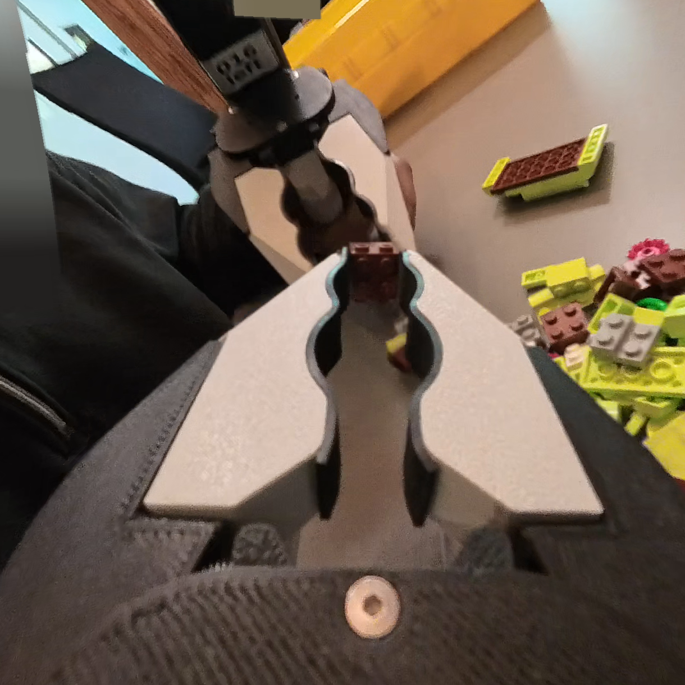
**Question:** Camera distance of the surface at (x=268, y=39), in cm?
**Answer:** 22.9 cm

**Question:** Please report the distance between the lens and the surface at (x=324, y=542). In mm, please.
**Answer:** 209 mm

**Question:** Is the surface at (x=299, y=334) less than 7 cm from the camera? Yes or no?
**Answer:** no

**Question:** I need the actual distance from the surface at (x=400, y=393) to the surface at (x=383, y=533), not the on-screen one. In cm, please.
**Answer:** 6.4 cm

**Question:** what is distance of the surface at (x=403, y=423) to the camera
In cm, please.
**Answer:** 21.6 cm

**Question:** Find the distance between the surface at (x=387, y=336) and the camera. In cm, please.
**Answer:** 25.9 cm

